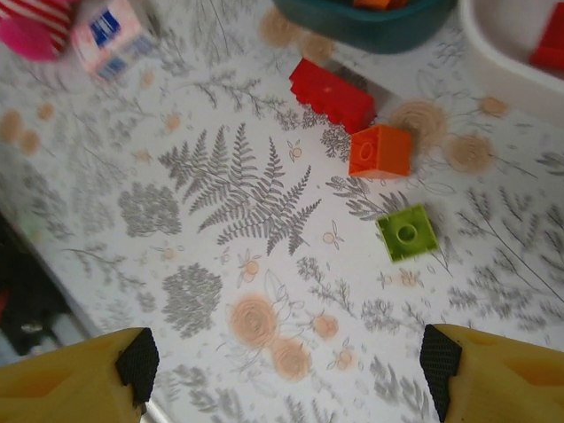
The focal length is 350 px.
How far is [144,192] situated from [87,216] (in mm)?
70

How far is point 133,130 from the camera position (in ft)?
1.103

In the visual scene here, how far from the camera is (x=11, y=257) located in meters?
0.352

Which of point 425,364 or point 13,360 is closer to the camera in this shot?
point 425,364

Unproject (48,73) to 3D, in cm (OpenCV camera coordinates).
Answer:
(-26.0, -15.4, 38.4)

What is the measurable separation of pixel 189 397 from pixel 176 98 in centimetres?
26.4

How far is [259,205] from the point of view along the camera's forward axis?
28.6cm

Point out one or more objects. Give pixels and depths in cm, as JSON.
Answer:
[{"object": "red brick", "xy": [332, 93], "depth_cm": 24.4}]

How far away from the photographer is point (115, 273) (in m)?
0.324

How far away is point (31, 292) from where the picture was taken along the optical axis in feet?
1.113

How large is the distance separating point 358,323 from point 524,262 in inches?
4.61

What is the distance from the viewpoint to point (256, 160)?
0.291 metres

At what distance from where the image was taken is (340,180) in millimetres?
267

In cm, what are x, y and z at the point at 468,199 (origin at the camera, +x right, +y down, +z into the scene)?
(13.0, -0.8, 23.8)

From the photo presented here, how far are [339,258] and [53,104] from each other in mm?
348

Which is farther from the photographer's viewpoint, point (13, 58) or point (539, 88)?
point (13, 58)

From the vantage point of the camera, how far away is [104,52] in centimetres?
32.3
